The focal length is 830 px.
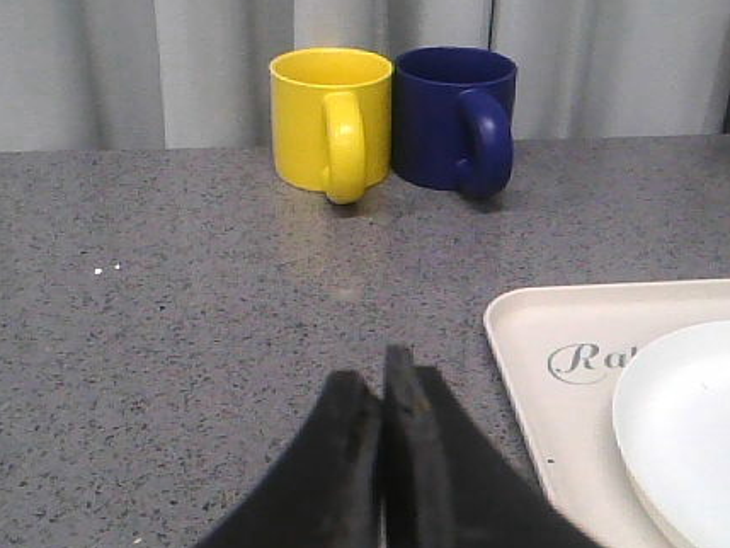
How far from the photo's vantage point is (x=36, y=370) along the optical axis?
425 mm

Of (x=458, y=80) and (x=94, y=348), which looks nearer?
(x=94, y=348)

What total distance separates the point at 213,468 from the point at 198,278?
0.525 ft

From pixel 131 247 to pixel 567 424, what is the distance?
29.2 cm

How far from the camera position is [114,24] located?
0.64 metres

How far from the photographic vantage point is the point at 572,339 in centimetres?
44.5

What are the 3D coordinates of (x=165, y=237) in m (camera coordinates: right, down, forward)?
(-0.128, -0.024, 0.541)

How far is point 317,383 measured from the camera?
41.5 cm

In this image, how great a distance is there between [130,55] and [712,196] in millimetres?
449

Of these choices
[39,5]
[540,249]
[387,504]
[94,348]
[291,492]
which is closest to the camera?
[291,492]

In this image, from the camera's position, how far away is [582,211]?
573mm

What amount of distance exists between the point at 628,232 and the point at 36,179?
1.384ft

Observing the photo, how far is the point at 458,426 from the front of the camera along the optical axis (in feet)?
0.33

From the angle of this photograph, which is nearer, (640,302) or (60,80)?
(640,302)

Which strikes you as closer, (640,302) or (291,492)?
(291,492)

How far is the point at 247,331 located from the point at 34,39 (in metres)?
0.32

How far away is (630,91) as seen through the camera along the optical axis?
0.67 m

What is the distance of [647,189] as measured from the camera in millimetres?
604

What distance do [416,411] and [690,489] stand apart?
0.29m

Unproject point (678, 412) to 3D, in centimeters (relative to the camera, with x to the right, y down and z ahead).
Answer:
(14.7, 6.5, 39.4)

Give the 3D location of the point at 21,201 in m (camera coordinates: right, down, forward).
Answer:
(-0.238, -0.050, 0.583)

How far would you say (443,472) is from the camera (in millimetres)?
89

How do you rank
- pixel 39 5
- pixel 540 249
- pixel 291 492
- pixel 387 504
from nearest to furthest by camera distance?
pixel 291 492
pixel 387 504
pixel 540 249
pixel 39 5
